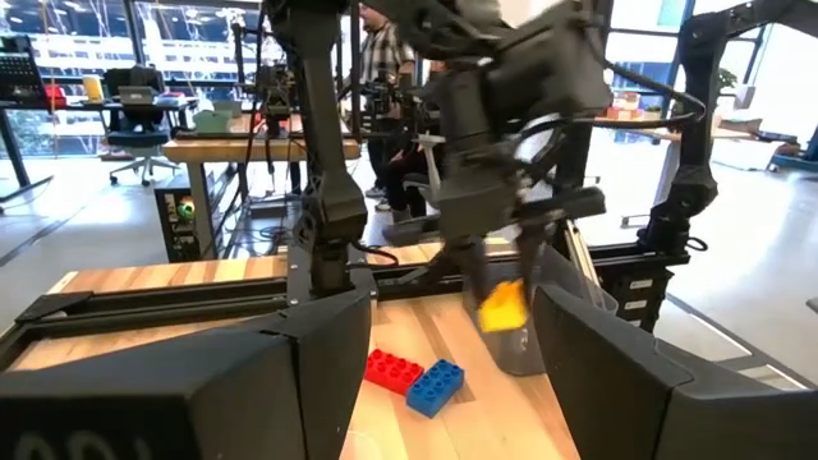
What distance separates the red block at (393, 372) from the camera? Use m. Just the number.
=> 0.442
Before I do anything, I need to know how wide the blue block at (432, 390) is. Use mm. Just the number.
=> 36
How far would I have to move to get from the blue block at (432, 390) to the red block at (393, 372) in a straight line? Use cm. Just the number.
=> 4.8
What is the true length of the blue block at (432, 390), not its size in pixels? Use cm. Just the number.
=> 6.3
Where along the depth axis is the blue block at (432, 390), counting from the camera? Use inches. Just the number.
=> 16.5
